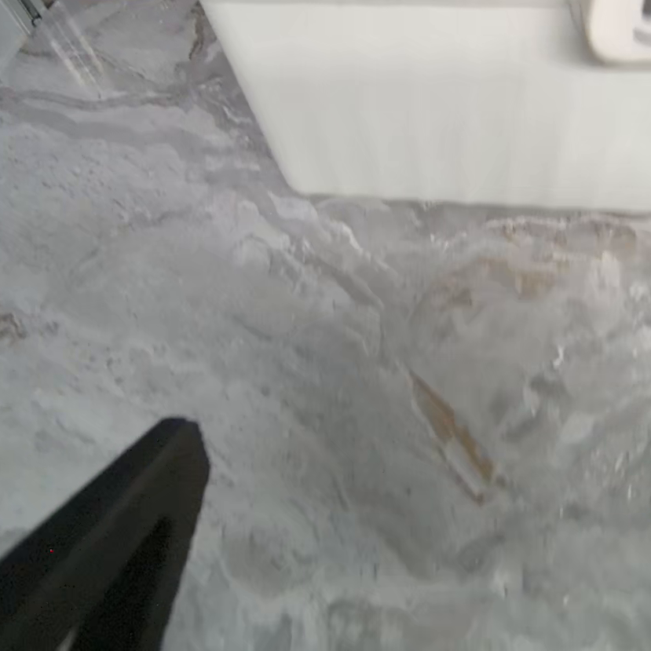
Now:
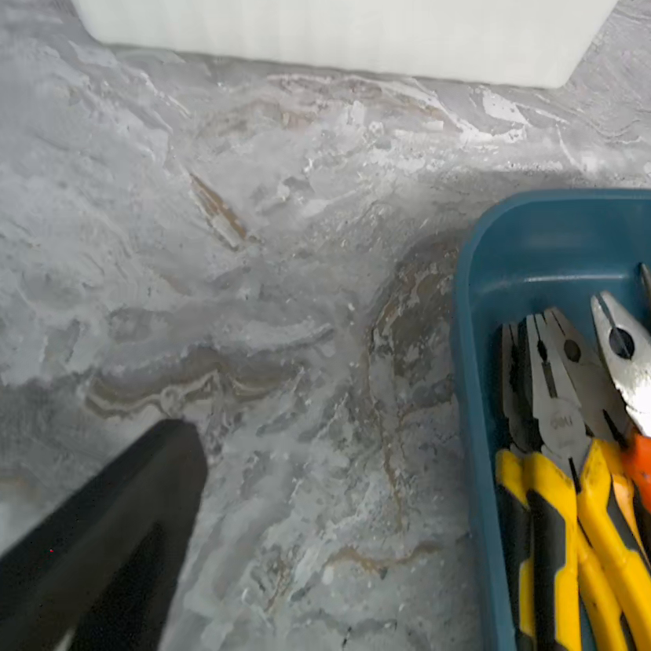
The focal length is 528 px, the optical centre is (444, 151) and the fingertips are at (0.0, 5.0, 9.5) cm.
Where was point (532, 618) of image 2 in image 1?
out of view
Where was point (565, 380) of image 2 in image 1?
out of view
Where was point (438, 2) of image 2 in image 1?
out of view
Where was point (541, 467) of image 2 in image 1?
out of view
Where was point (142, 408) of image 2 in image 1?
out of view
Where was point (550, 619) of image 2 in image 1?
out of view
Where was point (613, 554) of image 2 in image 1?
out of view
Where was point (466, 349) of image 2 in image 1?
out of view
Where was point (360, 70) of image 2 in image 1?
[607, 209]
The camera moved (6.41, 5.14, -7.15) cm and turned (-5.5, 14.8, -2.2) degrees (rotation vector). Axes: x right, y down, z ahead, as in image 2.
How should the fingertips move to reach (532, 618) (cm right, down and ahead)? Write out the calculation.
In image 1: out of view, so can't triangulate
Estimated depth ≈ 18.9 cm
Right of the camera ≈ 3.2 cm
Down from the camera ≈ 15.7 cm
From the fingertips = (right, down, depth) − fingertips = (3.2, 15.7, 18.9) − (0.0, 5.0, 9.5) = (3.2, 10.7, 9.4) cm
Is that point where the fingertips would close? no
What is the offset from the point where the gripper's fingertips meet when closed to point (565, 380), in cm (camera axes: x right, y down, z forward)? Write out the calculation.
In image 1: out of view, so can't triangulate
Estimated depth ≈ 22.9 cm
Right of the camera ≈ 5.3 cm
Down from the camera ≈ 9.3 cm
From the fingertips = (right, down, depth) − fingertips = (5.3, 9.3, 22.9) − (0.0, 5.0, 9.5) = (5.3, 4.3, 13.4) cm
Is that point where the fingertips would close? no
